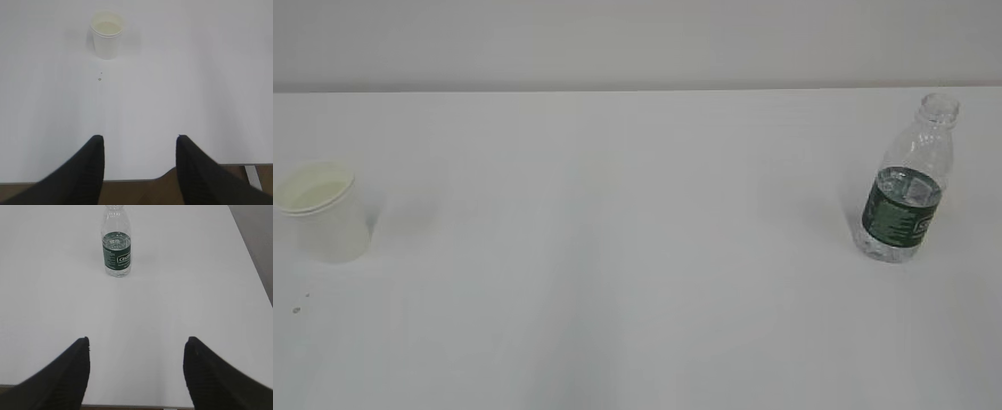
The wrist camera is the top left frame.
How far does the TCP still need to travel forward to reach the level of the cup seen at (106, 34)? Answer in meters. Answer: around 0.341 meters
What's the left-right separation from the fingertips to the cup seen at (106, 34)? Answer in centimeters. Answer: 6.5 centimeters left
